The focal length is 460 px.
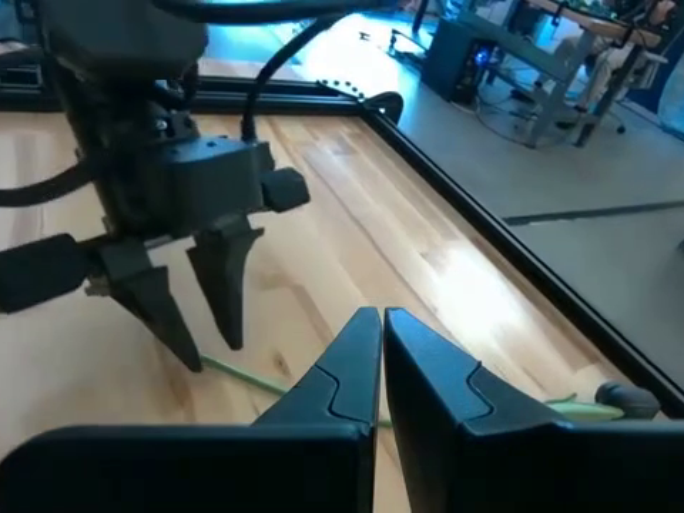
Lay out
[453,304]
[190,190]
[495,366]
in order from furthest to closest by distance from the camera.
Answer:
[453,304] > [495,366] > [190,190]

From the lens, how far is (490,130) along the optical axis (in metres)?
3.131

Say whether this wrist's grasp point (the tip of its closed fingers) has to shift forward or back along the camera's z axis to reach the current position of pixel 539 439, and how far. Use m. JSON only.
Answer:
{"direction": "back", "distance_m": 0.067}

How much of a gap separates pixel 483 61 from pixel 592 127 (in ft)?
3.049

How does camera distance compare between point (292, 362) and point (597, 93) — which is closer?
point (292, 362)

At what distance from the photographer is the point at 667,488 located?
36mm

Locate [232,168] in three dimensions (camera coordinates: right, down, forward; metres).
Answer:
(-0.052, -0.042, 0.220)

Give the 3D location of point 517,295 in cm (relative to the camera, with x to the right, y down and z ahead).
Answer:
(16.7, 3.7, 43.8)

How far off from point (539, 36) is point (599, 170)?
1034 mm

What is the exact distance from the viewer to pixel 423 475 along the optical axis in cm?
7.5

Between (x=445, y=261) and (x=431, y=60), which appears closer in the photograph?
(x=445, y=261)

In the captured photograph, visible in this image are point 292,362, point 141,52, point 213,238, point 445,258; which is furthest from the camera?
point 445,258

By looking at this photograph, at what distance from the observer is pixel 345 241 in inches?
17.19

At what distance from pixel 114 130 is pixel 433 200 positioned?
0.376m

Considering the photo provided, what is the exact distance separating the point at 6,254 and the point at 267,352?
165 millimetres

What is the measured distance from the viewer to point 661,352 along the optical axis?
1.774m

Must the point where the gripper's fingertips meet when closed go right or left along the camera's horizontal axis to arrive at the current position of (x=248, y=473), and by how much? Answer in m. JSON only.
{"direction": "left", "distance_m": 0.018}

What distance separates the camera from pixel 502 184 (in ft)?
8.332

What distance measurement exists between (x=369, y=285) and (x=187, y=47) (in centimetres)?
24.9

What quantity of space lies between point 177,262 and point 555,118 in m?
3.398

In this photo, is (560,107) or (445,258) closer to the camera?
(445,258)

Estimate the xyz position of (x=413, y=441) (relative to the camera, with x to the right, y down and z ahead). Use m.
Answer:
(0.012, 0.032, 0.080)

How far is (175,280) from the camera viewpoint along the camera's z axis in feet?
1.143

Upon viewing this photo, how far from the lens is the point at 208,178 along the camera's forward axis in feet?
0.701

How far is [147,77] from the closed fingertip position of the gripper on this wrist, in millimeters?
162

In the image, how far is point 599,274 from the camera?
2.092m

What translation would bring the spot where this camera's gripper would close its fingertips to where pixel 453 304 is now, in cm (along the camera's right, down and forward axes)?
(8.7, 2.4, 29.8)
